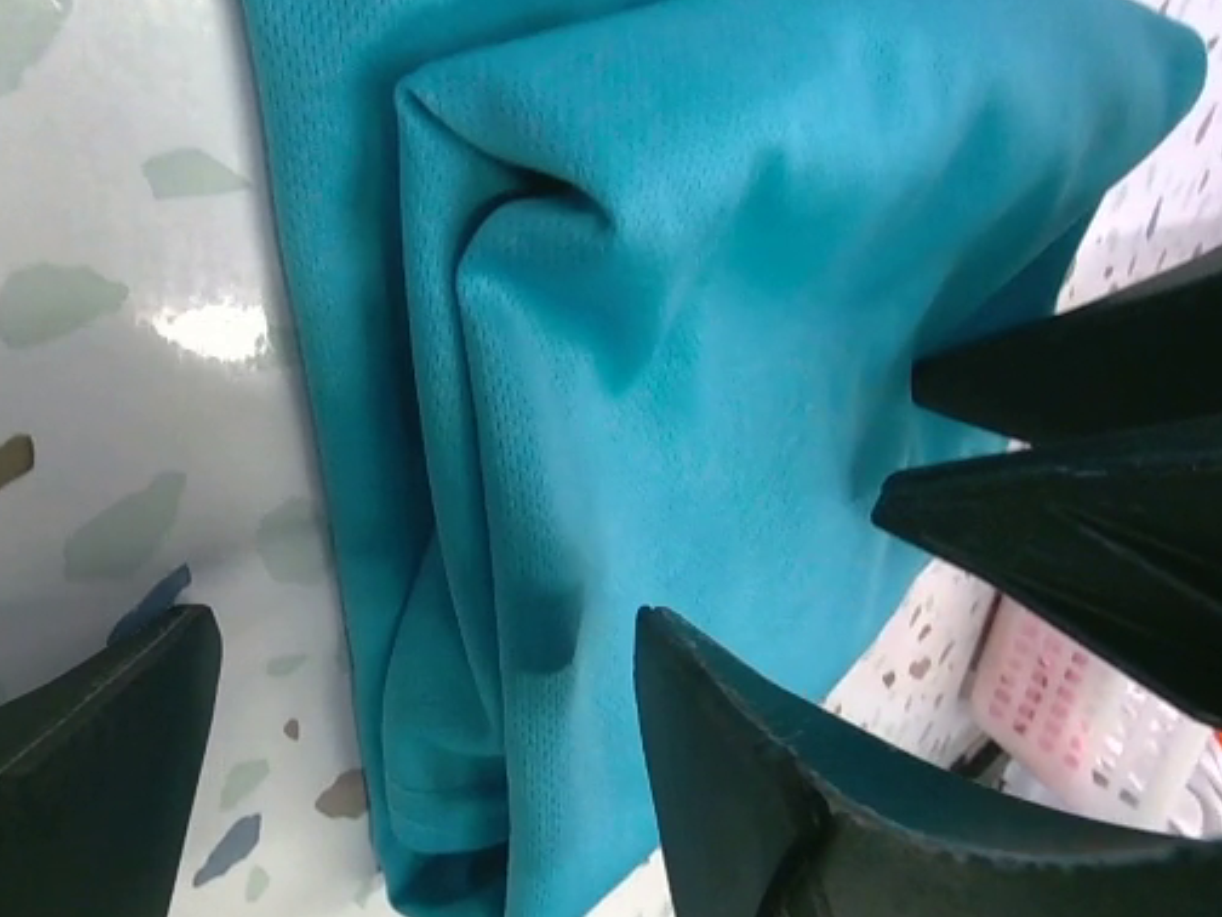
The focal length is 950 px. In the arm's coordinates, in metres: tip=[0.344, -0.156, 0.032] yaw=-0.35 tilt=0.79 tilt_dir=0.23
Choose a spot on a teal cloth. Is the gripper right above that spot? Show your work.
Teal cloth: pixel (638, 212)
Going straight down, the gripper lands at: (352, 575)
Gap right in the picture ≈ 0.027 m
Gap up in the picture ≈ 0.063 m
Picture right, in the arm's axes = (cos(yaw), sin(yaw)) = (cos(-0.35), sin(-0.35)) = (0.939, -0.343)
Picture up, in the arm's axes = (-sin(yaw), cos(yaw)) = (0.343, 0.939)
Move = gap right × picture right + gap up × picture up = 0.027 × (0.939, -0.343) + 0.063 × (0.343, 0.939) = (0.047, 0.050) m
New position = tip + move = (0.344, -0.156) + (0.047, 0.050) = (0.391, -0.106) m
Length of the move = √(0.047² + 0.050²) = 0.069 m
Lined up (within 0.02 m)? 0.069 ≥ 0.02, so no
